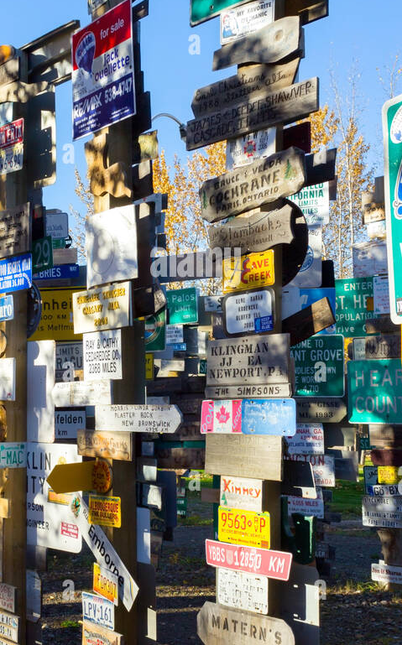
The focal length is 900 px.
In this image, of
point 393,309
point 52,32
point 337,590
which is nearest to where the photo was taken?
point 393,309

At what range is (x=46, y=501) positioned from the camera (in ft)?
22.1

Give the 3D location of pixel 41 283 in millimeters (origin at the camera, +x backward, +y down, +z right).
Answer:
(-8633, -383, -1540)

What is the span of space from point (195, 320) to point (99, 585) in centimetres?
727

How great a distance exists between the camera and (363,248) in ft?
33.6

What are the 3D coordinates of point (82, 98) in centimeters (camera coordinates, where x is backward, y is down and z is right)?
(-623, -157, -83)

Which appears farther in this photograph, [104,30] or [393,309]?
[104,30]

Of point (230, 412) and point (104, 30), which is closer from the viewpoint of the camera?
point (230, 412)

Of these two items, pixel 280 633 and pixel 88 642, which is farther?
pixel 88 642

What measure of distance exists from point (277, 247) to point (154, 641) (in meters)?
2.66

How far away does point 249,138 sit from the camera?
4867 millimetres

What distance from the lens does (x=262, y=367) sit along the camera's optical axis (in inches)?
183

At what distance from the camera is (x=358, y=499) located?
20.3 metres

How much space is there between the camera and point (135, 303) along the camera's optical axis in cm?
576

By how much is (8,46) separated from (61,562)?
24.3 feet

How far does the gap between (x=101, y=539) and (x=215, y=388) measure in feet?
5.02

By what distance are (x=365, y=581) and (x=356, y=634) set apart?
2.30 meters

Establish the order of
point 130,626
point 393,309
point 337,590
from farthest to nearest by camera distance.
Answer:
point 337,590 → point 130,626 → point 393,309

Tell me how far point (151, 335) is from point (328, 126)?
19734mm

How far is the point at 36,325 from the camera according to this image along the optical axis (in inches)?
279

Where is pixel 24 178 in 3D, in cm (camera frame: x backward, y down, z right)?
(-717, -116, -142)

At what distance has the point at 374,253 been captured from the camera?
1011 cm

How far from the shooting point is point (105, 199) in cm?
603
